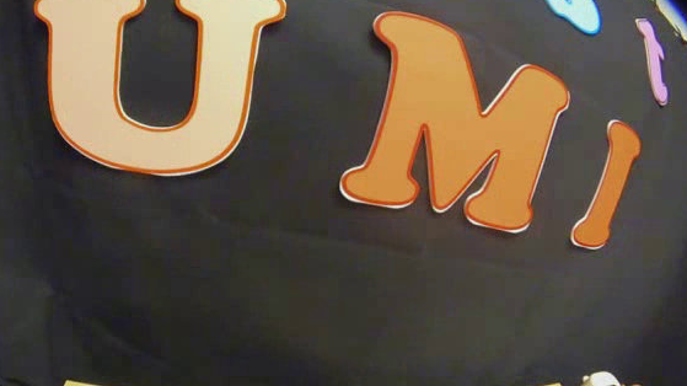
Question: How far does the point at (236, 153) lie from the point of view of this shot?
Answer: Its depth is about 46.2 centimeters.

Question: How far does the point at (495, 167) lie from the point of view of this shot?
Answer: Its depth is about 55.0 centimeters.

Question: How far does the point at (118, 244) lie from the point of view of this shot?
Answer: Its depth is about 47.0 centimeters.

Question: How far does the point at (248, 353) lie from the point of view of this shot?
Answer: Its depth is about 58.1 centimeters.

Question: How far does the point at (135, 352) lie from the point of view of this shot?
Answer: Its depth is about 54.6 centimeters.

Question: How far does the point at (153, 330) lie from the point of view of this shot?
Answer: Its depth is about 53.3 centimeters.

